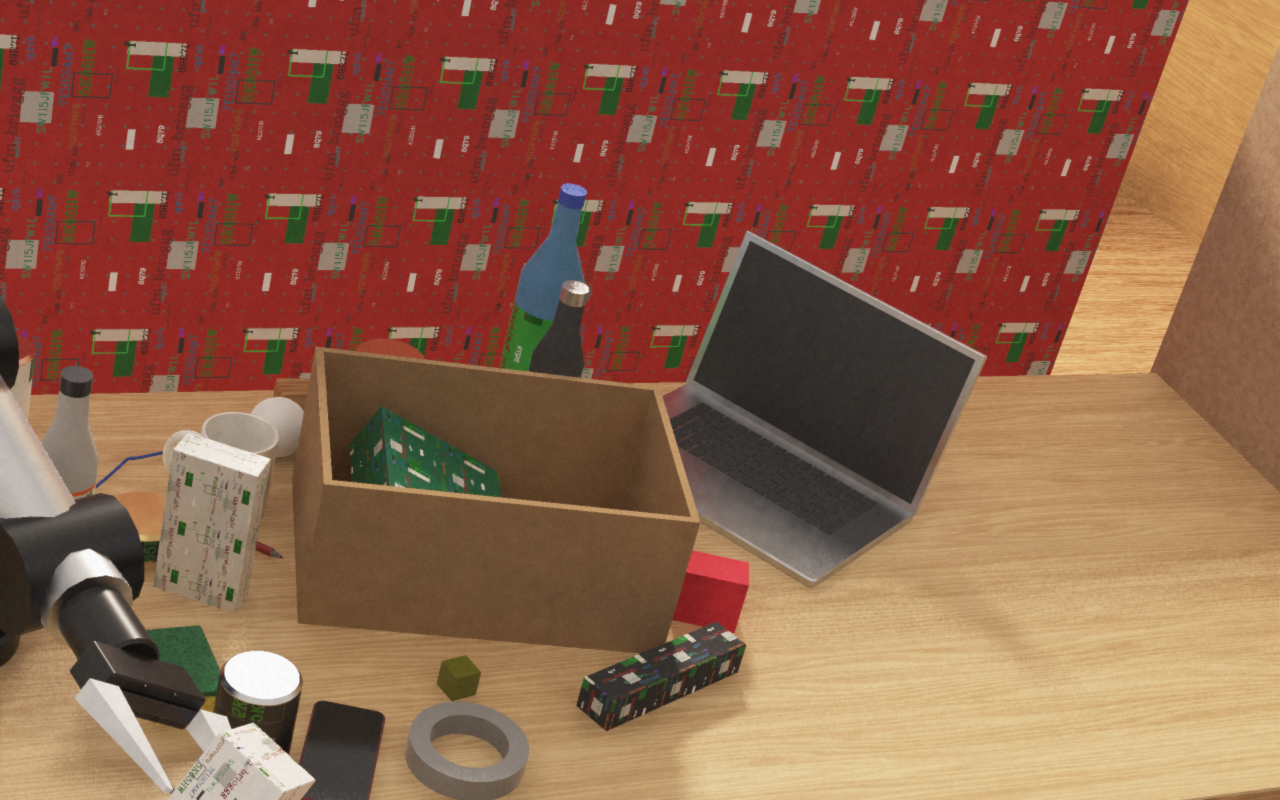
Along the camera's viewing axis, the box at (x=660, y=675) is 2.3 metres out.
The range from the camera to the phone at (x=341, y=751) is 2.1 metres.
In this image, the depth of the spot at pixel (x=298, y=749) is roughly 2.1 metres.
